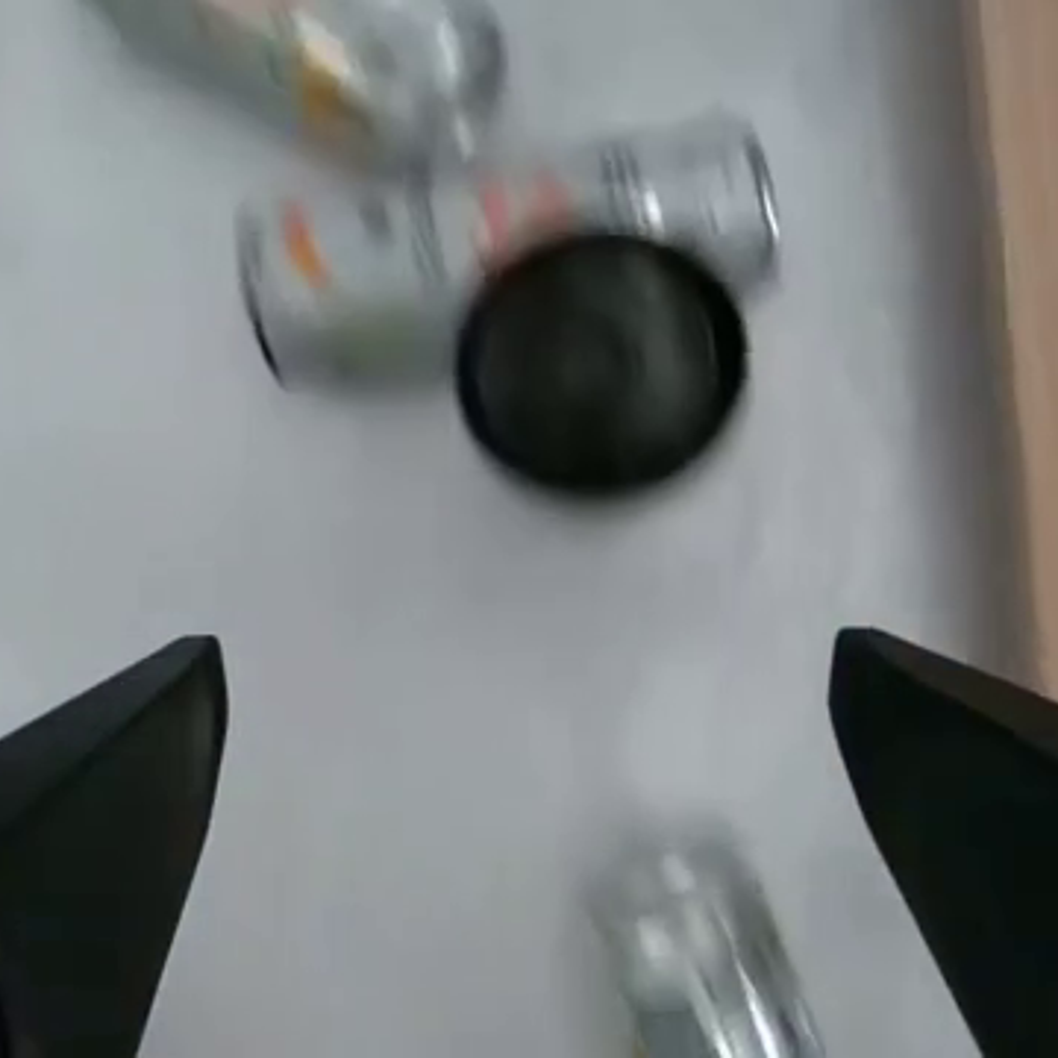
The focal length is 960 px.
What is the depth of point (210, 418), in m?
0.35
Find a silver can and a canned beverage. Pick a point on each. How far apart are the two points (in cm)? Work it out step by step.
Silver can: pixel (680, 912), depth ≈ 31.8 cm
Canned beverage: pixel (368, 265), depth ≈ 28.5 cm
Gap across the image ≈ 23.1 cm
Depth gap = 31.8 − 28.5 = 3.3 cm
Straight-line distance = √(gap across the image² + depth gap²) = √(23.1² + 3.3²) = 23.3 cm
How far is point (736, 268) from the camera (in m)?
0.28
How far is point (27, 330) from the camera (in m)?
0.36
